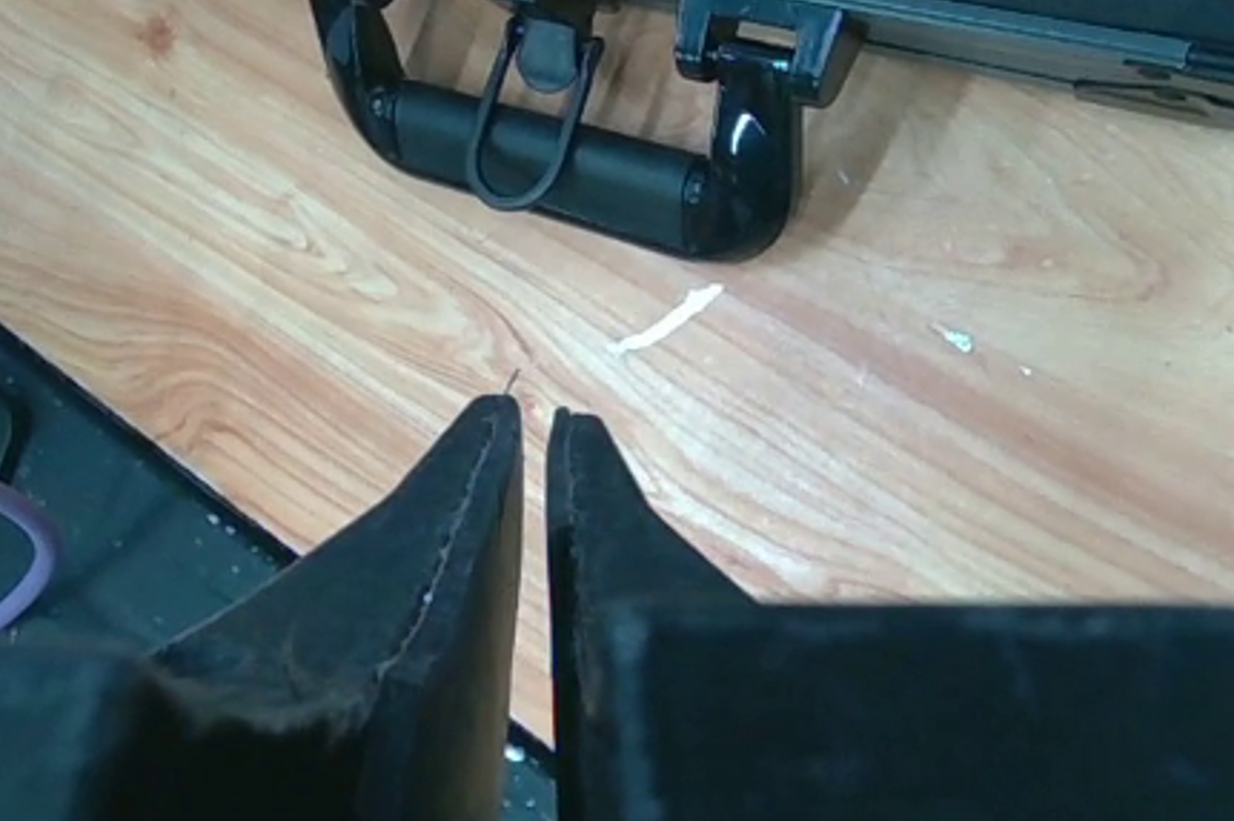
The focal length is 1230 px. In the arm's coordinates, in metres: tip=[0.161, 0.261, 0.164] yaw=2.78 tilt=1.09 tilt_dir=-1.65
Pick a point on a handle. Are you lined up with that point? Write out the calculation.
Handle: pixel (568, 158)
Spot straight below the gripper: (870, 436)
Offset right in the image ≈ -0.064 m
Offset up in the image ≈ 0.067 m
Image right, in the arm's axes = (cos(yaw), sin(yaw)) = (cos(2.78), sin(2.78)) = (-0.935, 0.354)
Image up, in the arm's axes = (-sin(yaw), cos(yaw)) = (-0.354, -0.935)
Move = offset right × image right + offset up × image up = -0.064 × (-0.935, 0.354) + 0.067 × (-0.354, -0.935) = (0.036, -0.085) m
Goal = tip + move = (0.161, 0.261) + (0.036, -0.085) = (0.197, 0.176) m
Distance to move = √(0.036² + (-0.085)²) = 0.092 m
Lined up (within 0.02 m)? 0.092 ≥ 0.02, so no
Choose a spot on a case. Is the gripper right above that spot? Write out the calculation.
Case: pixel (983, 30)
Spot straight below the gripper: (870, 436)
Offset right in the image ≈ 0.039 m
Offset up in the image ≈ 0.073 m
Image right, in the arm's axes = (cos(yaw), sin(yaw)) = (cos(2.78), sin(2.78)) = (-0.935, 0.354)
Image up, in the arm's axes = (-sin(yaw), cos(yaw)) = (-0.354, -0.935)
Move = offset right × image right + offset up × image up = 0.039 × (-0.935, 0.354) + 0.073 × (-0.354, -0.935) = (-0.062, -0.054) m
Goal = tip + move = (0.161, 0.261) + (-0.062, -0.054) = (0.099, 0.207) m
Distance to move = √((-0.062)² + (-0.054)²) = 0.082 m
Lined up (within 0.02 m)? 0.082 ≥ 0.02, so no
